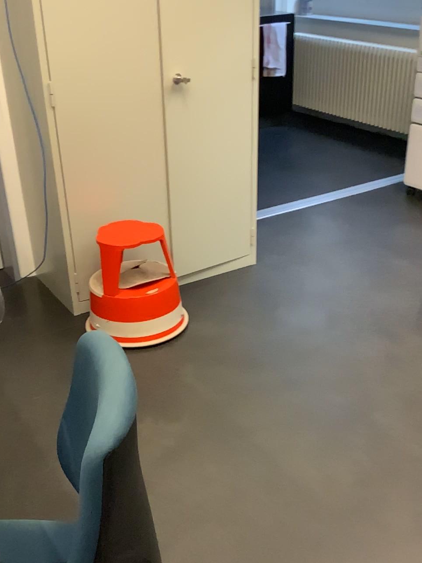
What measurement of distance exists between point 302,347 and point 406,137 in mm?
2087

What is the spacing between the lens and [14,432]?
2.34 meters

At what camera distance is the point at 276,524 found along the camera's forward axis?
6.35ft

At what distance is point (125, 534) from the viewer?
3.68ft

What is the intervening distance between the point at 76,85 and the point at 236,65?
2.51 feet

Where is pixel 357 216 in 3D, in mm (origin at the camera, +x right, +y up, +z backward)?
(876, 387, -4156)

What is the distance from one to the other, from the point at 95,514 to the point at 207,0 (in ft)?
8.13

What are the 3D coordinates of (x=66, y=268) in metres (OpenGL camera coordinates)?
(-0.64, 0.06, -3.09)

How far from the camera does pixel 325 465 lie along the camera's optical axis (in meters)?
2.16

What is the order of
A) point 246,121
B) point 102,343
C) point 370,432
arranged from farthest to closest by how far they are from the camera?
point 246,121
point 370,432
point 102,343

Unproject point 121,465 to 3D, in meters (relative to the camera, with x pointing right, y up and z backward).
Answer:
(-0.14, -0.28, -1.06)

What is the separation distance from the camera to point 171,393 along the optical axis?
2.55 m

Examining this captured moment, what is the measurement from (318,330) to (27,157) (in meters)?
1.46

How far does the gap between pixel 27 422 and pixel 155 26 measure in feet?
5.32

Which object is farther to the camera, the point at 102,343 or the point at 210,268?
the point at 210,268

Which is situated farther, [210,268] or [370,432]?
[210,268]

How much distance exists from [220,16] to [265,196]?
1.64 metres

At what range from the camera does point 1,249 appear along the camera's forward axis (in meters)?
3.52

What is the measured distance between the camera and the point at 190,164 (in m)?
3.15

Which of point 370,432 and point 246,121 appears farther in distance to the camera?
point 246,121

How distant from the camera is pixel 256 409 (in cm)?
244

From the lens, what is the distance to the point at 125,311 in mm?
2811

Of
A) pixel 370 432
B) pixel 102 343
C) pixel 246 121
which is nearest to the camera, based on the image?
pixel 102 343
